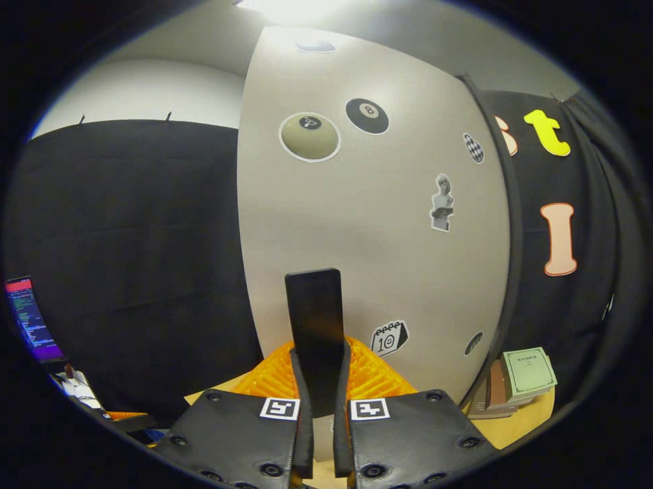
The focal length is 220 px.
Operator: Can you tell how much farther the camera is from point (192, 166) than from point (426, 214)? Measure in millimetres.
Robot: ~280 mm.
Operator: Can you tell how much farther the camera is from point (362, 240) than from point (275, 269)? Measure in millimetres.
Robot: ~24 mm.
Operator: Can you tell how much farther the camera is from point (432, 180) than from point (331, 249)? Measure in millimetres.
Robot: ~35 mm.
Operator: Tell me the distance between point (192, 166) and point (400, 243). Measure in millimetres.
Robot: ~560 mm.
